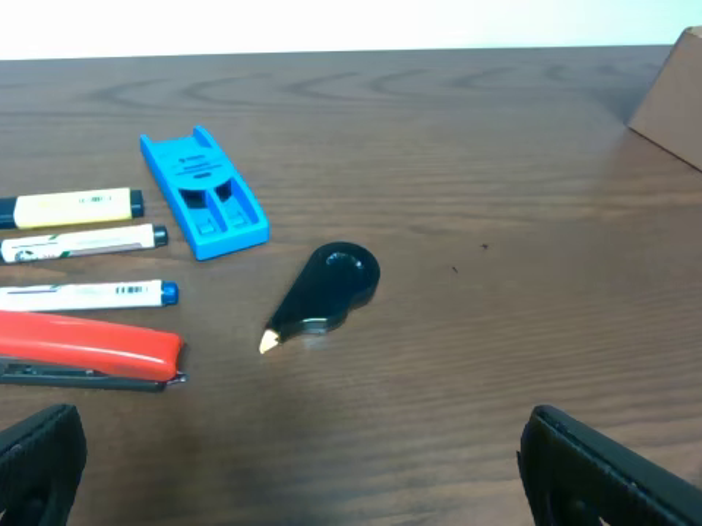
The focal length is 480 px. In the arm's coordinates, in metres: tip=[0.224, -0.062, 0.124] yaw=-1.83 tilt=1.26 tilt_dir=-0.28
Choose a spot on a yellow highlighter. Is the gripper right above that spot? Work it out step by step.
Yellow highlighter: at (37, 211)
Going straight down, the gripper lands: below the picture
Gap right in the picture ≈ -0.169 m
Gap up in the picture ≈ 0.210 m
Picture right, in the arm's axes = (cos(yaw), sin(yaw)) = (cos(-1.83), sin(-1.83)) = (-0.256, -0.967)
Picture up, in the arm's axes = (-sin(yaw), cos(yaw)) = (0.967, -0.256)
Move = gap right * picture right + gap up * picture up = -0.169 * (-0.256, -0.967) + 0.210 * (0.967, -0.256) = (0.246, 0.110) m
Target = tip + move = (0.224, -0.062) + (0.246, 0.110) = (0.470, 0.048) m
Length of the move = sqrt(0.246^2 + 0.110^2) = 0.269 m
Lined up (within 0.02 m)? 0.269 >= 0.02, so no
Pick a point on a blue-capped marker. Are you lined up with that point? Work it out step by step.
Blue-capped marker: at (40, 298)
Going straight down, the gripper lands: below the picture
Gap right in the picture ≈ -0.139 m
Gap up in the picture ≈ 0.135 m
Picture right, in the arm's axes = (cos(yaw), sin(yaw)) = (cos(-1.83), sin(-1.83)) = (-0.256, -0.967)
Picture up, in the arm's axes = (-sin(yaw), cos(yaw)) = (0.967, -0.256)
Move = gap right * picture right + gap up * picture up = -0.139 * (-0.256, -0.967) + 0.135 * (0.967, -0.256) = (0.166, 0.100) m
Target = tip + move = (0.224, -0.062) + (0.166, 0.100) = (0.390, 0.038) m
Length of the move = sqrt(0.166^2 + 0.100^2) = 0.194 m
Lined up (within 0.02 m)? 0.194 >= 0.02, so no
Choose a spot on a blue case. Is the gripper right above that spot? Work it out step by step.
Blue case: at (209, 196)
Going straight down, the gripper lands: below the picture
Gap right in the picture ≈ -0.054 m
Gap up in the picture ≈ 0.227 m
Picture right, in the arm's axes = (cos(yaw), sin(yaw)) = (cos(-1.83), sin(-1.83)) = (-0.256, -0.967)
Picture up, in the arm's axes = (-sin(yaw), cos(yaw)) = (0.967, -0.256)
Move = gap right * picture right + gap up * picture up = -0.054 * (-0.256, -0.967) + 0.227 * (0.967, -0.256) = (0.233, -0.006) m
Target = tip + move = (0.224, -0.062) + (0.233, -0.006) = (0.457, -0.068) m
Length of the move = sqrt(0.233^2 + (-0.006)^2) = 0.233 m
Lined up (within 0.02 m)? 0.233 >= 0.02, so no
